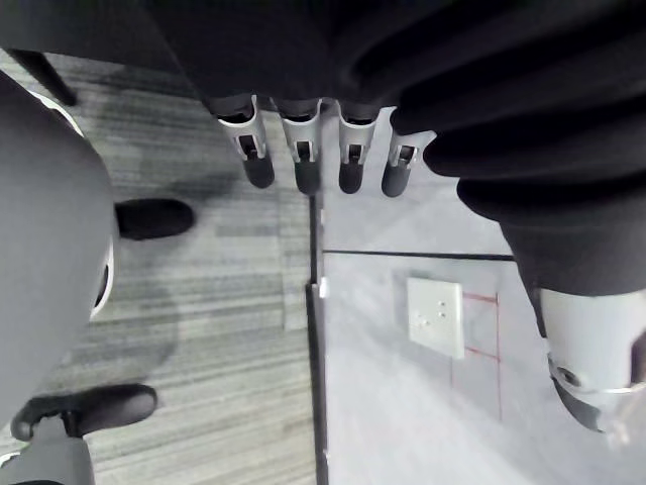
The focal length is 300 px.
### Can you estimate how far the point at (x=90, y=35) is from the white plate at (x=436, y=316)?
1. 86.7 centimeters
2. 47.6 centimeters
2

### Need the closer of the point at (x=90, y=35) and the point at (x=506, y=215) to the camera.
1. the point at (x=506, y=215)
2. the point at (x=90, y=35)
1

### What's the depth of the white plate at (x=436, y=316) in this frame?
1. 183.0 centimeters
2. 65.0 centimeters
3. 109.1 centimeters
4. 38.7 centimeters
4

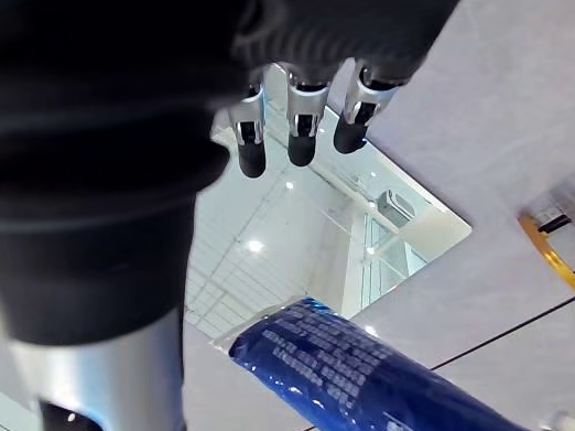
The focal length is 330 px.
### Can you estimate how far the point at (x=6, y=303) is from the point at (x=177, y=398)?
1. 4.5 centimeters
2. 2.3 centimeters
1

### Need the closer of the point at (x=127, y=316) and the point at (x=345, y=110) to the camera.
1. the point at (x=345, y=110)
2. the point at (x=127, y=316)
2

### What's the depth of the point at (x=177, y=398) in this frame?
1. 13.4 centimeters
2. 7.8 centimeters
2

